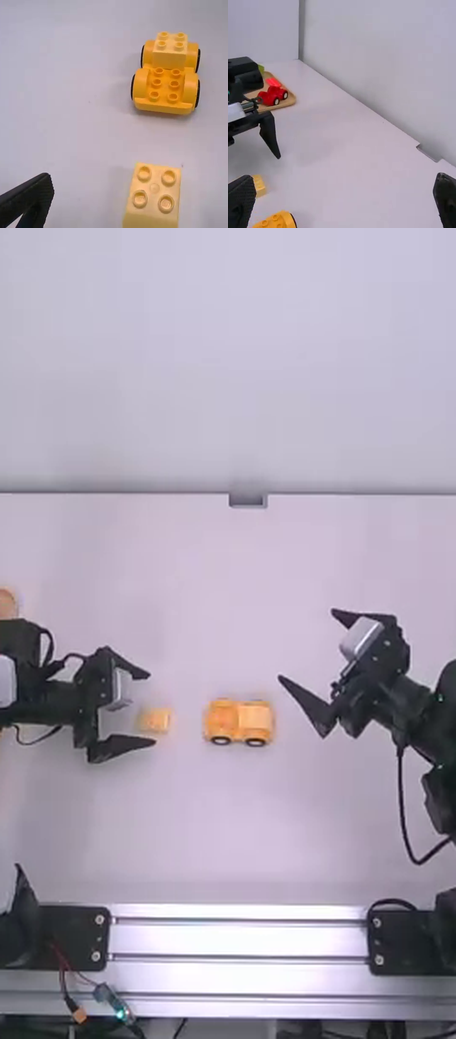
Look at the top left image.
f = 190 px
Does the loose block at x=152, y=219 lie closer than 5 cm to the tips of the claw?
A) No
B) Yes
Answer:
B)
